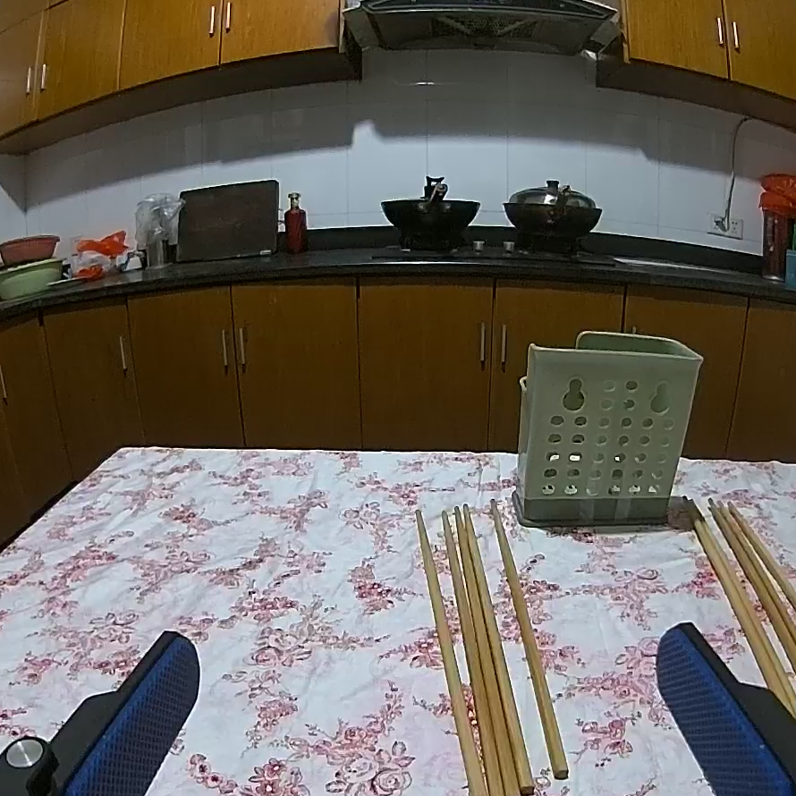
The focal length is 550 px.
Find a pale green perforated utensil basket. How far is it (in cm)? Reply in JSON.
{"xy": [606, 408], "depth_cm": 38.2}
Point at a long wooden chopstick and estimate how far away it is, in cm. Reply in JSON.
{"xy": [427, 557], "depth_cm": 38.2}
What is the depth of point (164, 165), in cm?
178.3
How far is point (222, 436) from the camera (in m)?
1.649
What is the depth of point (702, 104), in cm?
158.3
